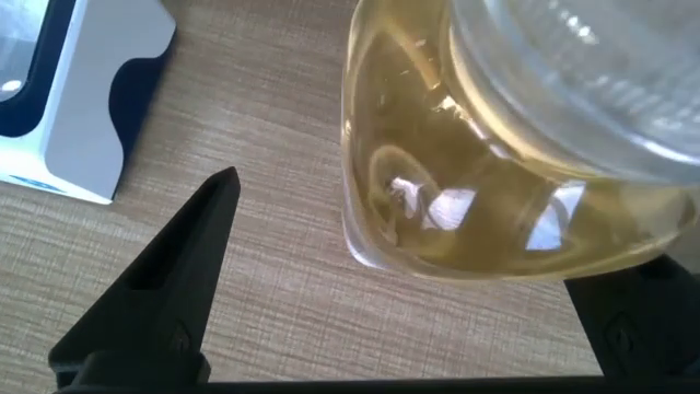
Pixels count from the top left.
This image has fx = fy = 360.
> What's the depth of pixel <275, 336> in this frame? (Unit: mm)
186
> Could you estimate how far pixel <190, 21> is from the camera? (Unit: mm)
219
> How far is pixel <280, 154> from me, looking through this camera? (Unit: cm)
21
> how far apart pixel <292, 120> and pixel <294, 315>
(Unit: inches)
4
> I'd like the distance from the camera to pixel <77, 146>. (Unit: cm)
15
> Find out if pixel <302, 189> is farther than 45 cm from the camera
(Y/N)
N.
